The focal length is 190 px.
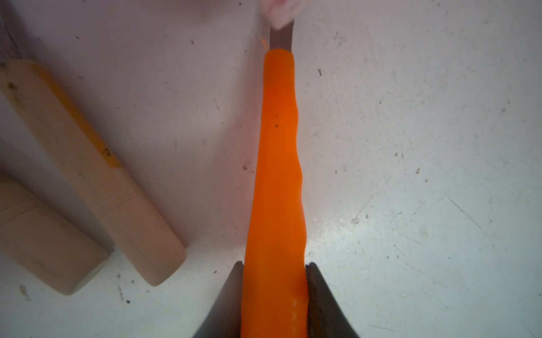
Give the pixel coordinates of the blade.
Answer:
(281, 38)

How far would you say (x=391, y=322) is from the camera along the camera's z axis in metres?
0.142

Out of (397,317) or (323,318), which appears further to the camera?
(397,317)

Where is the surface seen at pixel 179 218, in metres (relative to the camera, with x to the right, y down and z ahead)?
(-0.059, 0.031, 0.121)

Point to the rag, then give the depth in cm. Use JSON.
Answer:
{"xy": [280, 13], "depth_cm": 11.4}

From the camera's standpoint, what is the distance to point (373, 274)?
0.136 metres

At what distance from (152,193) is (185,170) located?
0.97 inches

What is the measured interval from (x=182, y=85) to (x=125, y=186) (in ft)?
0.207

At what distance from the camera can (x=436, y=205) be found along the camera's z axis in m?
0.135

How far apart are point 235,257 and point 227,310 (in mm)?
63

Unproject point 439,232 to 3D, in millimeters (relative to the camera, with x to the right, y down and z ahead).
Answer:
(122, 45, 138)

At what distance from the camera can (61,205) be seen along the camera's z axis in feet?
0.374

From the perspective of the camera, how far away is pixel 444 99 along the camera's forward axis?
12.8 cm

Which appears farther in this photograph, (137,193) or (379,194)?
(379,194)

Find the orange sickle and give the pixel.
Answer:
(278,147)

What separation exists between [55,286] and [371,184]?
0.613 ft

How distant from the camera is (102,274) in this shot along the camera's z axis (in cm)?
12.0

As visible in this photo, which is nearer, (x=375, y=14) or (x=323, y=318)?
(x=323, y=318)

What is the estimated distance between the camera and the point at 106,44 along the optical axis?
4.26 inches

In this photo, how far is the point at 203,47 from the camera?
0.369 feet
